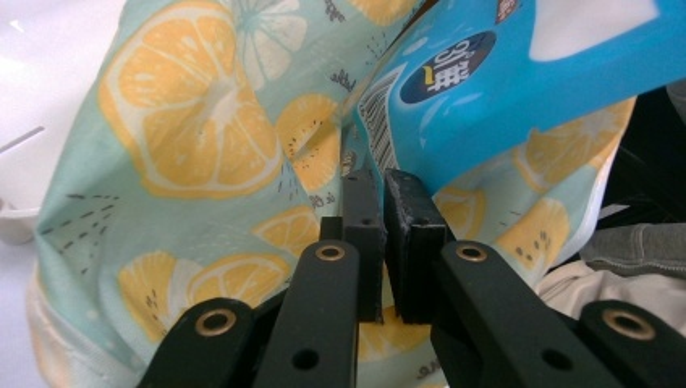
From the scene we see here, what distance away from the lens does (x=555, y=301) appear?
1.140 ft

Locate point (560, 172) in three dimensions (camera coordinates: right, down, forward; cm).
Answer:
(5.8, -0.6, 9.3)

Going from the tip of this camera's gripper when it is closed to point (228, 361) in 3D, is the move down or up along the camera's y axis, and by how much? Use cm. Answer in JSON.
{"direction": "down", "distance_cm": 2.2}

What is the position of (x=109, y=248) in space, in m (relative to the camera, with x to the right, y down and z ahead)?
(-0.064, 0.015, 0.096)

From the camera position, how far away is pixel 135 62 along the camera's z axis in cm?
9.3

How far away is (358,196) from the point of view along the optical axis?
0.093 meters

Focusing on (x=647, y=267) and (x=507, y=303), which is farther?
(x=647, y=267)

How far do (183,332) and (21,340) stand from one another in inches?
8.12

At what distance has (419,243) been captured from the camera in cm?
7.6

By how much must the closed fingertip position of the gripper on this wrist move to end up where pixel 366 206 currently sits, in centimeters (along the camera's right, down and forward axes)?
(-0.4, 0.1, -2.3)

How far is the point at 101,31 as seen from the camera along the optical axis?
0.291 metres

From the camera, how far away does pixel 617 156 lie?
0.410 meters

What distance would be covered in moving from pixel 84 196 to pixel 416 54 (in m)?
0.110

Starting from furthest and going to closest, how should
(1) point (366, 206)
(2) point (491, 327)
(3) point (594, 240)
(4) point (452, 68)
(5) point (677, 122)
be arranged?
(3) point (594, 240)
(5) point (677, 122)
(4) point (452, 68)
(1) point (366, 206)
(2) point (491, 327)

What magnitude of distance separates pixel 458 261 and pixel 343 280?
0.023 metres

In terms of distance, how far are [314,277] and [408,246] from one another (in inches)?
0.94

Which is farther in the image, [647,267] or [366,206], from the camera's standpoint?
[647,267]

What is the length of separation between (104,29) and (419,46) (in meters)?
0.294

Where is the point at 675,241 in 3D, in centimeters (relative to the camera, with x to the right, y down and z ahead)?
(35.5, 5.1, 37.3)

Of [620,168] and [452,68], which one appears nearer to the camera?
[452,68]

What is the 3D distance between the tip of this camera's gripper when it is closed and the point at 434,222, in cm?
3.7

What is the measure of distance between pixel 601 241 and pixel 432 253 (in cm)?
48.5

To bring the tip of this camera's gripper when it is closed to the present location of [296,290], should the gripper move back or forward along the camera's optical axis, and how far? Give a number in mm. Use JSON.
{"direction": "back", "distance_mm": 52}

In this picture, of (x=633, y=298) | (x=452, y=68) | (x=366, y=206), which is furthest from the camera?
(x=633, y=298)

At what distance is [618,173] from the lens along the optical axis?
42.7 cm

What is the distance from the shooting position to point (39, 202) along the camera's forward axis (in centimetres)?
21.7

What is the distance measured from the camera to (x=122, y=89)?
3.58 inches
